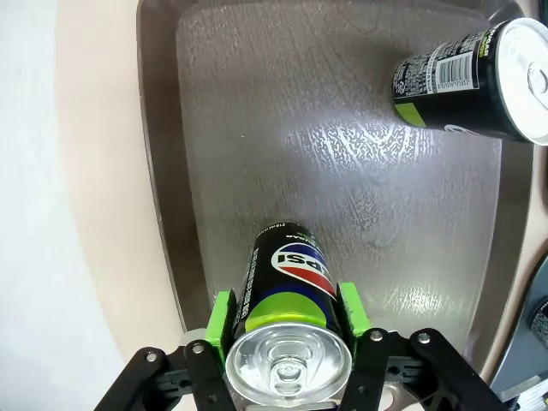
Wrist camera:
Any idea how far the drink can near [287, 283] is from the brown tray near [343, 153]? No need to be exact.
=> About 11 centimeters, straight-line.
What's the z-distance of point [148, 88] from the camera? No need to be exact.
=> Roughly 17 centimeters.
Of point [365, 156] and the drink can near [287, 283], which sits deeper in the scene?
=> Point [365, 156] is further away.
